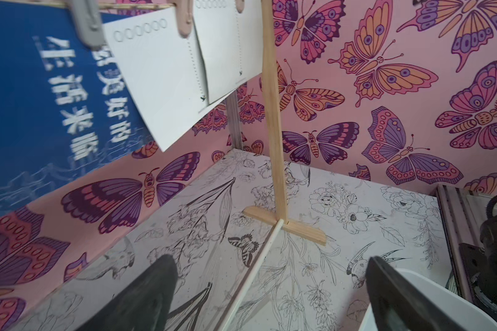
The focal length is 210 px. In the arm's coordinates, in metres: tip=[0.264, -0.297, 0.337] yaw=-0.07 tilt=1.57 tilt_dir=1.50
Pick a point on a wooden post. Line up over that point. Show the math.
Wooden post: at (273, 97)
Going straight down, the gripper lands: below the image
Gap right in the image: about 0.003 m
Gap up in the image: about 0.300 m
Image right, in the arm's axes = (cos(yaw), sin(yaw)) = (cos(-0.07), sin(-0.07)) = (0.998, -0.070)
Image up, in the arm's axes = (-sin(yaw), cos(yaw)) = (0.070, 0.998)
Move = gap right * image right + gap up * image up = 0.003 * (0.998, -0.070) + 0.300 * (0.070, 0.998) = (0.024, 0.299) m
New position = tip + move = (0.264, -0.297) + (0.024, 0.299) = (0.288, 0.002) m
Distance to move = sqrt(0.024^2 + 0.299^2) = 0.300 m
Lined up before moving (within 0.02 m)? 0.300 >= 0.02, so no
